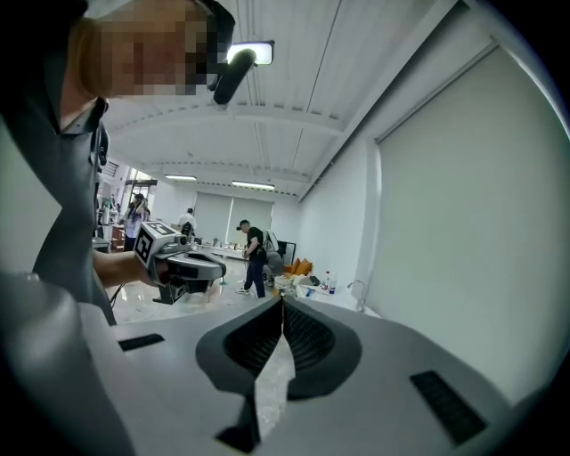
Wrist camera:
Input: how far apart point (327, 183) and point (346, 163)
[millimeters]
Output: 709
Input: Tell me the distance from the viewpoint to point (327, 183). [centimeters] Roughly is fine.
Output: 241
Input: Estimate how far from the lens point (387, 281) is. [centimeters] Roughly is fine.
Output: 93
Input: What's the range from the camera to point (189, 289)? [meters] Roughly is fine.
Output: 0.23
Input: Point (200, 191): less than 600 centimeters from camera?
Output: Yes.
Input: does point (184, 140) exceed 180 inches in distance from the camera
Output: No.
